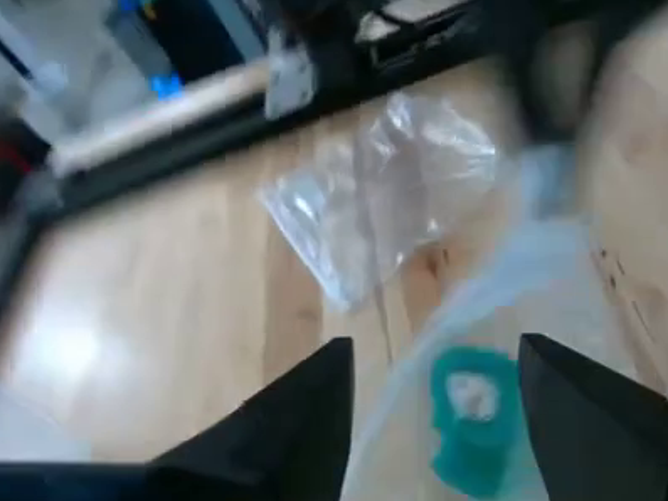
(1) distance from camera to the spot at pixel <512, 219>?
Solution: 34.5 cm.
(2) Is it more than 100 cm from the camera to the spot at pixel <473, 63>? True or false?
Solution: False.
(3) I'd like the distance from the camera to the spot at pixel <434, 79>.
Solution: 48.5 cm.
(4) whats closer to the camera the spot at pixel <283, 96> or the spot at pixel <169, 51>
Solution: The spot at pixel <283, 96>.
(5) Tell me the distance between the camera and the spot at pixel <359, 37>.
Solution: 48.5 cm.
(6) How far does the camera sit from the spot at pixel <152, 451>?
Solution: 35.1 cm.
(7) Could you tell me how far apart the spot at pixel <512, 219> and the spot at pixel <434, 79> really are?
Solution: 19.5 cm.
